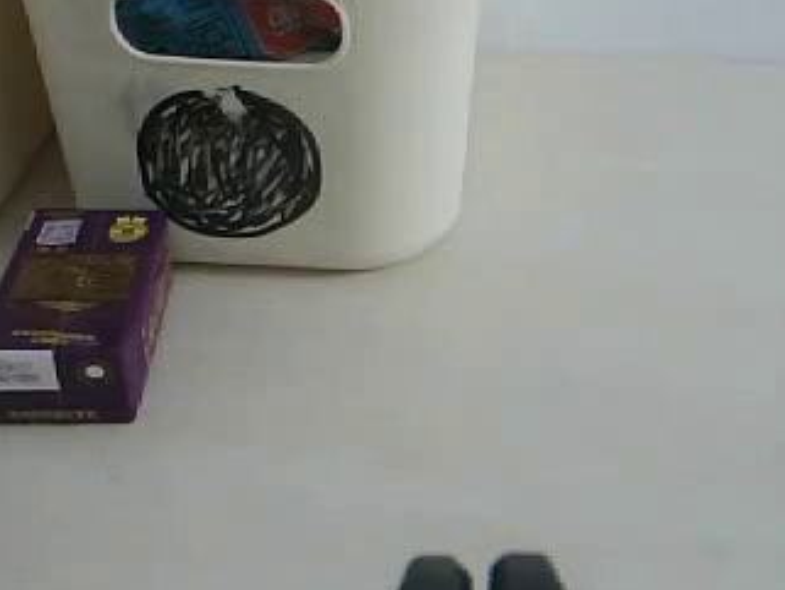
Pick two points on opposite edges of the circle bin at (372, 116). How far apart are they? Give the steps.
Real size ≈ 15.7 cm
Edge pixels: (48, 87), (479, 7)
Size in pixels = √((479 - 48)² + (87 - 7)²) = 438 px
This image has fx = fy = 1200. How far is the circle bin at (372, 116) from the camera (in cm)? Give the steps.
Depth = focal length × real size / size in pixels = 1200 × 15.7 / 438 = 43.0 cm
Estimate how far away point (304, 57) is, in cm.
44.5
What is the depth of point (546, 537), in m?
0.363
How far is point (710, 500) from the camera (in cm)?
37.8
